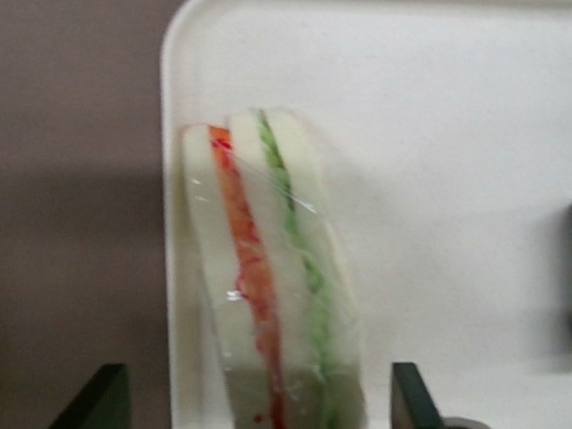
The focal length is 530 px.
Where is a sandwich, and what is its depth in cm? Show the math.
Position in the image: (281, 298)
Edges: (214, 325), (353, 301)
Size in the image = √((353 - 214)² + (325 - 301)²) = 141 px
True size ≈ 4.5 cm
Depth = focal length × true size / size in the image = 530 × 4.5 / 141 = 16.9 cm
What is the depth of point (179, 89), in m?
0.223
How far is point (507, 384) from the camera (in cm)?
25.7
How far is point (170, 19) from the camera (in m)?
0.223
